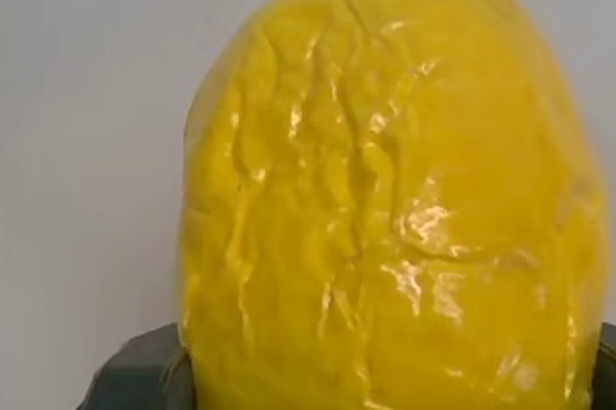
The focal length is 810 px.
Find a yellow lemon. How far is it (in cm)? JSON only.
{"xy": [396, 209], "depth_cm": 7.6}
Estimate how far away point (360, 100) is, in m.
0.080
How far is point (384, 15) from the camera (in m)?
0.083
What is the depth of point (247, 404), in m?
0.078
